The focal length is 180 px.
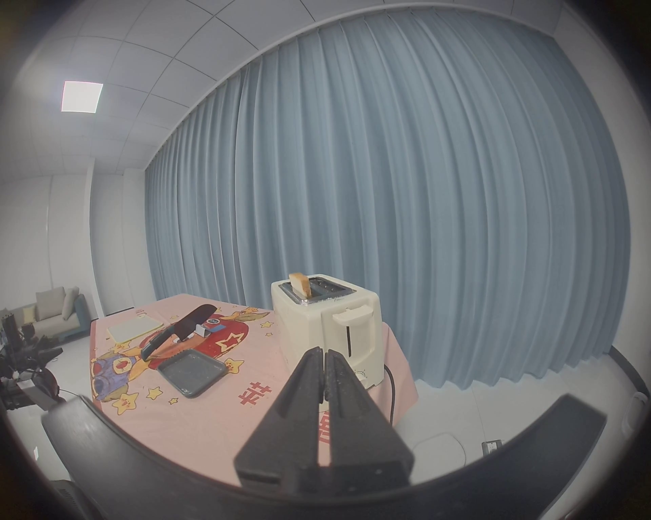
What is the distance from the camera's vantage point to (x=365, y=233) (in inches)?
35.47

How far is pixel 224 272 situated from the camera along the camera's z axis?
1.42 m

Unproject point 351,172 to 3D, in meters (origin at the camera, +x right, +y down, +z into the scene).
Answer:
(0.146, -0.489, 0.918)

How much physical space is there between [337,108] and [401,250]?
2.987ft

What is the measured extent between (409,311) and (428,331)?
0.19 m

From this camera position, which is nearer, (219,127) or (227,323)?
(227,323)

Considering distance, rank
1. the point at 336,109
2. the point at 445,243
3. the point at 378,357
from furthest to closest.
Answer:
the point at 336,109
the point at 445,243
the point at 378,357

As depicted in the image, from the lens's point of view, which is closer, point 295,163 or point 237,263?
point 295,163

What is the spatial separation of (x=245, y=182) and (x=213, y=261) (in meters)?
0.82

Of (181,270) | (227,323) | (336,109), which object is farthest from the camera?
(181,270)

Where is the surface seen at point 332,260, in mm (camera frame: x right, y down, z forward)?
(38, 4, 1002)

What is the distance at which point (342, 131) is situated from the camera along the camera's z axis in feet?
2.87

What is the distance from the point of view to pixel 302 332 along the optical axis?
0.20 metres

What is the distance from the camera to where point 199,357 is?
0.32 m

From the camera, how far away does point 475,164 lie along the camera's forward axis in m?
0.59

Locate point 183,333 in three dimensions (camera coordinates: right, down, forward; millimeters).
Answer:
(-409, 212, 398)

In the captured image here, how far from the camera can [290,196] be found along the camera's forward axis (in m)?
1.05

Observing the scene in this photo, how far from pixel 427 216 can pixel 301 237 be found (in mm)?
715

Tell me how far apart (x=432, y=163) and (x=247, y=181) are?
1.20m

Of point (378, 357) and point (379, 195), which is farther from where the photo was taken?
point (379, 195)

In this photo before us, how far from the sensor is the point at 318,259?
102.5 centimetres

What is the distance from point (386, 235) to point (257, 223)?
33.34 inches

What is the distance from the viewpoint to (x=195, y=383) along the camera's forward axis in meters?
0.24
